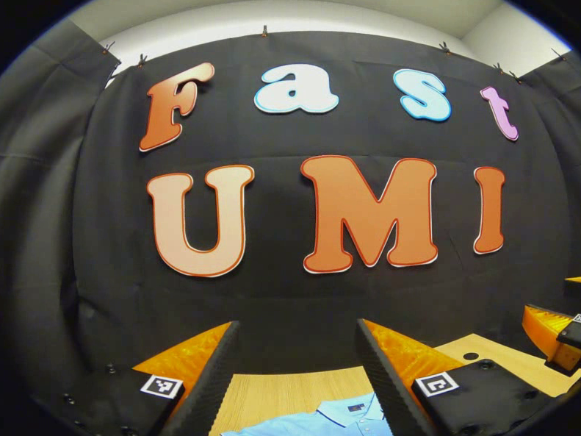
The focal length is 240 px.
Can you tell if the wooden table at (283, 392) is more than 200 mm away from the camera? Yes
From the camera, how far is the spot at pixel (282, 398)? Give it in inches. 16.9 in
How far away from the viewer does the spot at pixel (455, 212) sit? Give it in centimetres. 53.7 cm
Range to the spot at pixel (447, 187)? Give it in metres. 0.551 m
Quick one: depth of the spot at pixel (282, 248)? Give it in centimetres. 57.7 cm
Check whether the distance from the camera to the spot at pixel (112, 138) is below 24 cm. No
